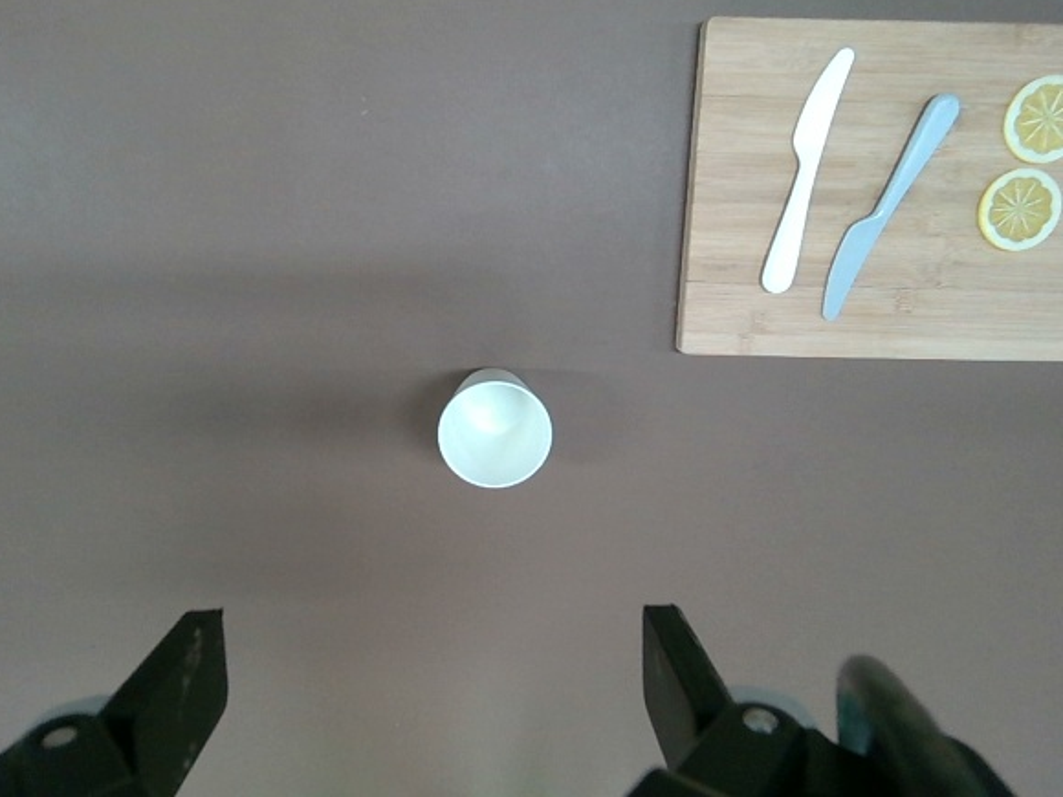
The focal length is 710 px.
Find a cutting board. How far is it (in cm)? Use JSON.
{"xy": [935, 294], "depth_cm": 53.6}
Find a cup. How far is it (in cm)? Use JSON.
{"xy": [495, 435], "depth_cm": 54.9}
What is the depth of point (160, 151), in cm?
51.8
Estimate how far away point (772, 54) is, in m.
0.499
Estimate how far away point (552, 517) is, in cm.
58.3
